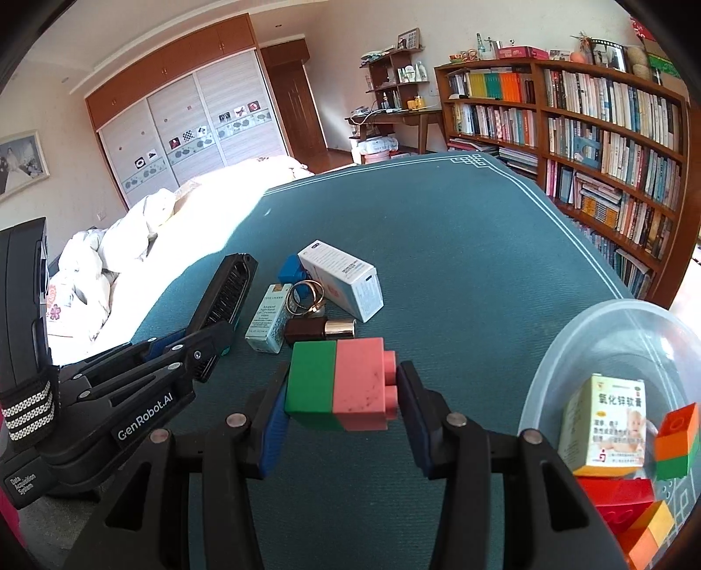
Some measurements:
Operator: distance the green-pink brick at (339, 386) and the surface at (287, 281)
I need it in centimeters. Answer in JSON.
Robot: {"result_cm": 16.7}
Operator: Which is nearer in depth, the desk at (460, 228) or the green-pink brick at (339, 386)? Answer in JSON.
Robot: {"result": "green-pink brick"}
Operator: What distance separates the desk at (460, 228) from the tub at (569, 346)? I need it in centimeters. Answer in JSON.
Robot: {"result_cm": 19.7}
Operator: Camera-to-tub at (569, 346) range? I need it in centimeters. Answer in JSON.
Robot: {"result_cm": 11.9}
